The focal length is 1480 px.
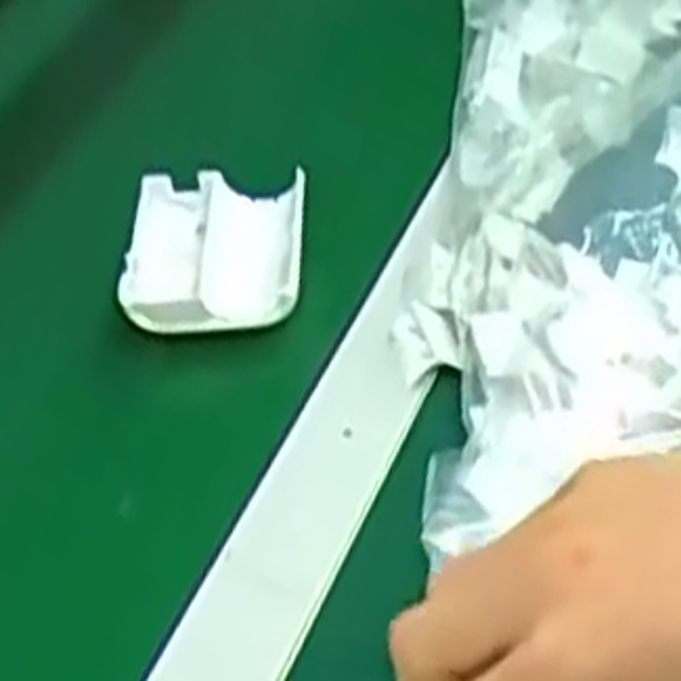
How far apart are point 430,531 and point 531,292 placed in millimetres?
127

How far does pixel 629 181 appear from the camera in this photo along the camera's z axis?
54.9 centimetres

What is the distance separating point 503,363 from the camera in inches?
20.90

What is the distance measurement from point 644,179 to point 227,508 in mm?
218

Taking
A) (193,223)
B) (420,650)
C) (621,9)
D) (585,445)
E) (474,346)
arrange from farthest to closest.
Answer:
(621,9)
(193,223)
(474,346)
(585,445)
(420,650)

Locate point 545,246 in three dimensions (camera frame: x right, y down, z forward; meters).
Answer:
(0.081, -0.037, 0.585)

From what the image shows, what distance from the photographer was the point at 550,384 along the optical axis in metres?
0.52

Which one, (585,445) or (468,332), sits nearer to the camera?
(585,445)

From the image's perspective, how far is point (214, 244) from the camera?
0.60 meters

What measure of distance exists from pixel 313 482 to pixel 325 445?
0.061 feet

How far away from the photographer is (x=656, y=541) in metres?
0.36

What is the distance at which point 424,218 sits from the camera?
0.60 metres

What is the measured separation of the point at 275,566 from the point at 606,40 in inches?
11.92

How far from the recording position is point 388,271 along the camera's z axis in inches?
23.45

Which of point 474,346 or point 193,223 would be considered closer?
point 474,346

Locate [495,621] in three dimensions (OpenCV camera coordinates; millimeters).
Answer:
(41, 74, 386)

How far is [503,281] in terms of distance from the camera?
0.56m

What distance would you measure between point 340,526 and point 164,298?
125 millimetres

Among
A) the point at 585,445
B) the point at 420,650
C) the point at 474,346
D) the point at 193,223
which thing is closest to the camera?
the point at 420,650

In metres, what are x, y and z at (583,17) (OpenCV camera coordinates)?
(0.115, -0.153, 0.707)

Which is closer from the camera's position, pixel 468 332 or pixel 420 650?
pixel 420 650

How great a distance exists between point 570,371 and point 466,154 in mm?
145

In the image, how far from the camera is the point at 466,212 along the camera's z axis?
612mm
